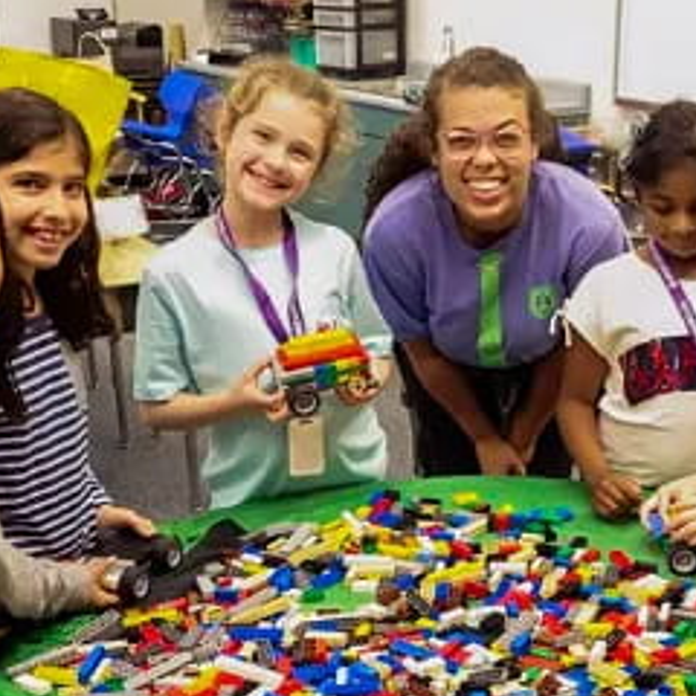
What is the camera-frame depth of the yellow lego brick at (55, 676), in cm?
162.6
